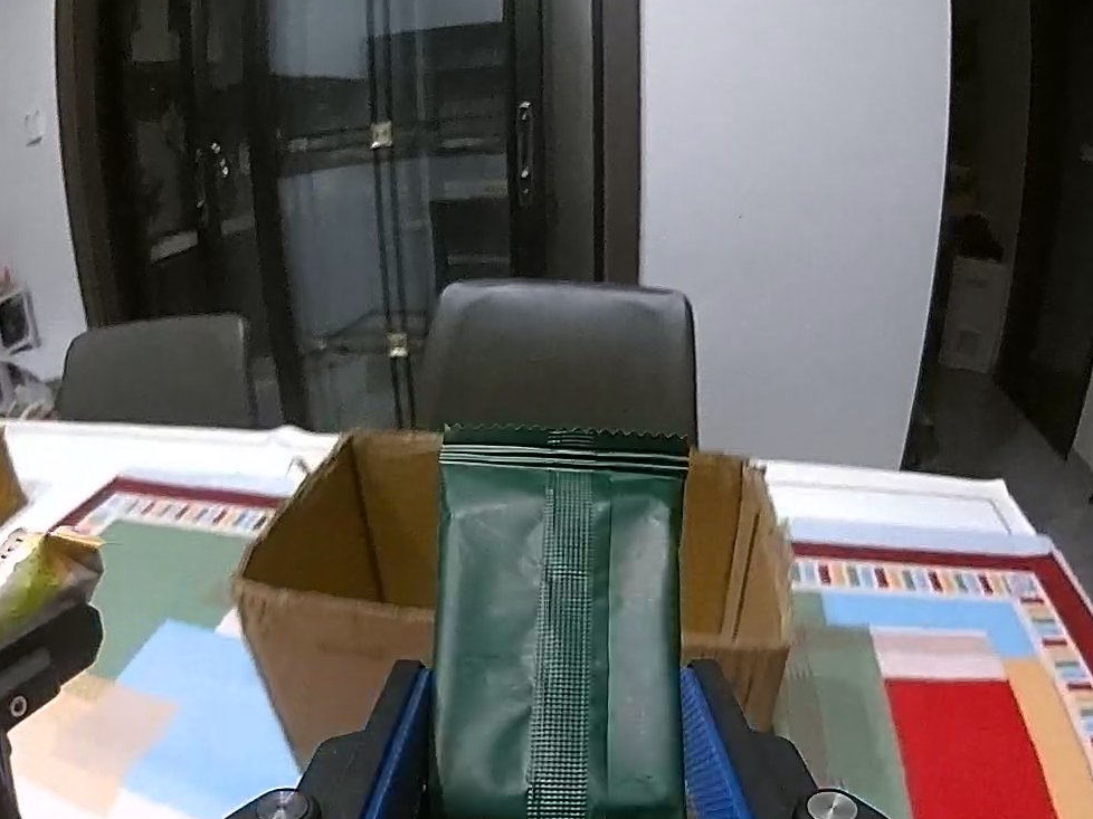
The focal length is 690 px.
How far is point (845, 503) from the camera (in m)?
0.601
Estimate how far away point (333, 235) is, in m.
1.493
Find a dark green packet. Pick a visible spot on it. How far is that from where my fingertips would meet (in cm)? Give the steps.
Where the fingertips would meet: pixel (561, 681), depth ≈ 12.9 cm
Dark green packet: pixel (559, 531), depth ≈ 12.8 cm
Ahead = object depth - fingertip depth = 12.8 - 12.9 = -0.1 cm
Right of the fingertips ≈ 0.0 cm
Down from the fingertips ≈ -2.9 cm
Distance = √(ahead² + right² + down²) = √((-0.1)² + 0.0² + (-2.9)²) = 2.9 cm
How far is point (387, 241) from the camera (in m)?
1.475
